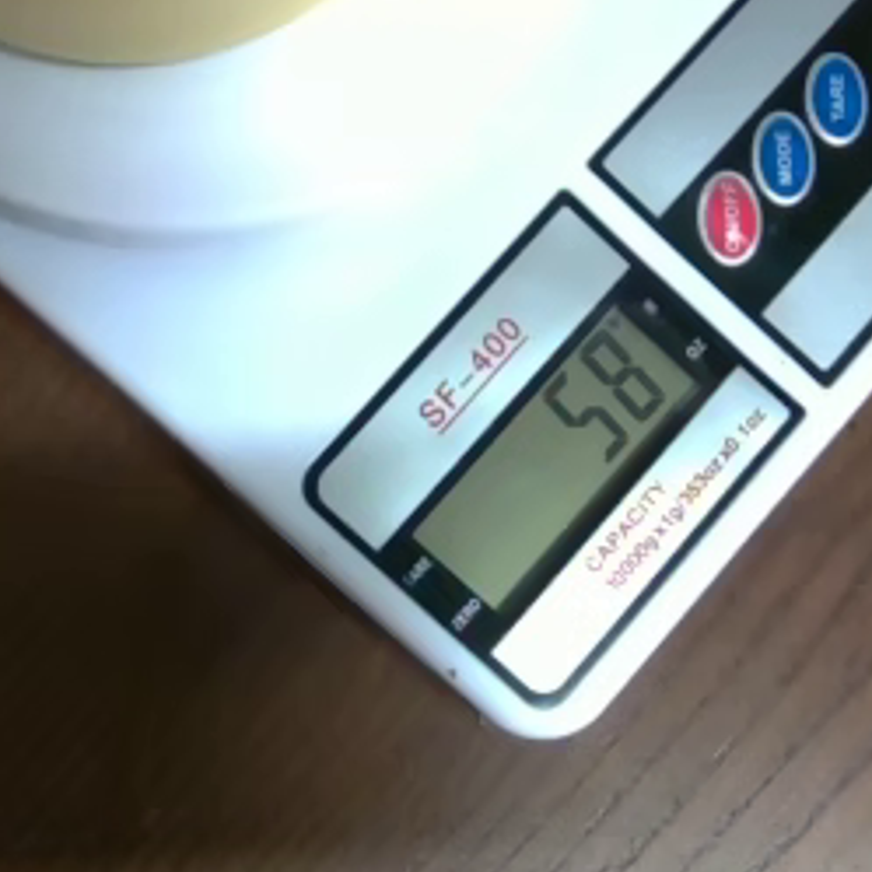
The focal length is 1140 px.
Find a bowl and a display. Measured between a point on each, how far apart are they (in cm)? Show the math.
Bowl: pixel (159, 1), depth ≈ 14.4 cm
Display: pixel (611, 397), depth ≈ 18.8 cm
Gap in the image plane ≈ 8.1 cm
Depth gap = 18.8 − 14.4 = 4.4 cm
Straight-line distance = √(gap in the image plane² + depth gap²) = √(8.1² + 4.4²) = 9.2 cm
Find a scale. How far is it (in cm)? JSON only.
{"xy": [502, 250], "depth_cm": 18.8}
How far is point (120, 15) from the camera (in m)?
0.147
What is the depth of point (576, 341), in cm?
18.8
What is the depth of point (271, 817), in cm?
19.4
